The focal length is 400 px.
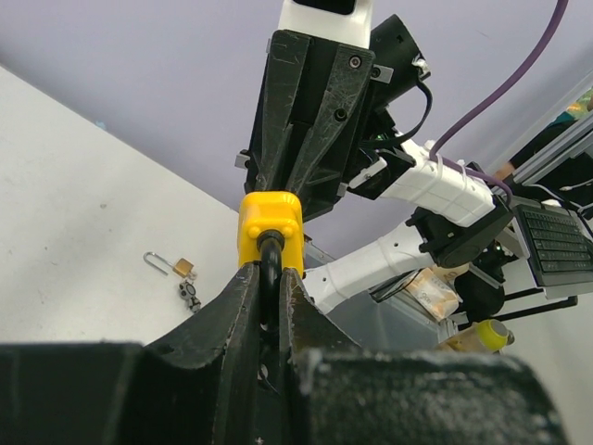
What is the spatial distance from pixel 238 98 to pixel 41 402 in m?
0.809

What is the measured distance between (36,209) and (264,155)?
0.565 m

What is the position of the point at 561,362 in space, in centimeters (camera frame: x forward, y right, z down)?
(229.3, 150.6, 79.4)

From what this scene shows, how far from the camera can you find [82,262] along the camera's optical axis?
611 millimetres

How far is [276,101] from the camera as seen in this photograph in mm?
227

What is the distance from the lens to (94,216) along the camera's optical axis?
673 mm

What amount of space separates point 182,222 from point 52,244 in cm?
23.6

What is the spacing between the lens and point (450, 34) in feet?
2.313

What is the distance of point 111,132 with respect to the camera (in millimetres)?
871

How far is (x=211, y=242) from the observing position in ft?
2.595

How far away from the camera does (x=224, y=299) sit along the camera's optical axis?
4.16 inches

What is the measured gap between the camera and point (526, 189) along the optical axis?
0.754 metres

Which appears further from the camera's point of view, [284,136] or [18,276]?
[18,276]

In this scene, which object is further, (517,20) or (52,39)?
(52,39)

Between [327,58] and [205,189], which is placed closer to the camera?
[327,58]

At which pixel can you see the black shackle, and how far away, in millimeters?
(270, 253), 145 millimeters

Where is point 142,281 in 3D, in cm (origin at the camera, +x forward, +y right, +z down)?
(65.0, -25.4, 9.7)

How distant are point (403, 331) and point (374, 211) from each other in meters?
0.304
